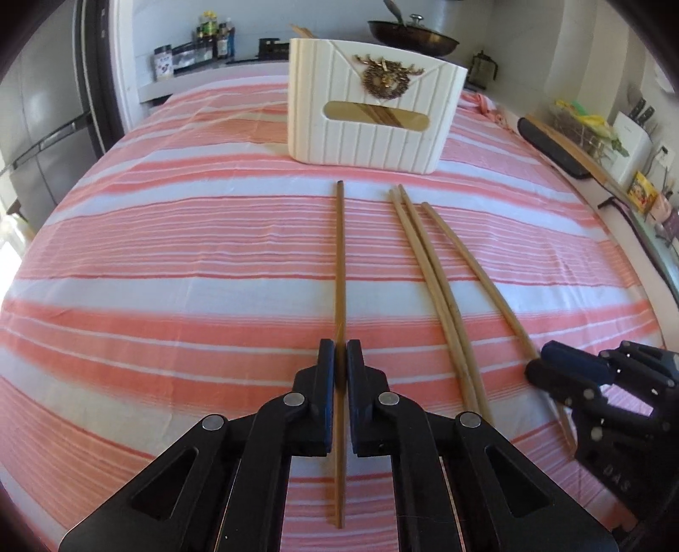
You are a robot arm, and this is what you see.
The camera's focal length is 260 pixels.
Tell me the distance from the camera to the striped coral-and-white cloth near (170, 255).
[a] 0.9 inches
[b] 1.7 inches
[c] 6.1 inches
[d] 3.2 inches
c
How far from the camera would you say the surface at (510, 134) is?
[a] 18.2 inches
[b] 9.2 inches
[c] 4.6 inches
a
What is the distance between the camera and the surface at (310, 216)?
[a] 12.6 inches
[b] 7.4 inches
b
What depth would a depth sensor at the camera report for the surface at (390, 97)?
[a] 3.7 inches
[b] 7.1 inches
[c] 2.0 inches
b
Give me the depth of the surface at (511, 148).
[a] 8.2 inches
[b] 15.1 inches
b
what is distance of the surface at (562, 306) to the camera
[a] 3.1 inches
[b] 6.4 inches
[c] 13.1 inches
b
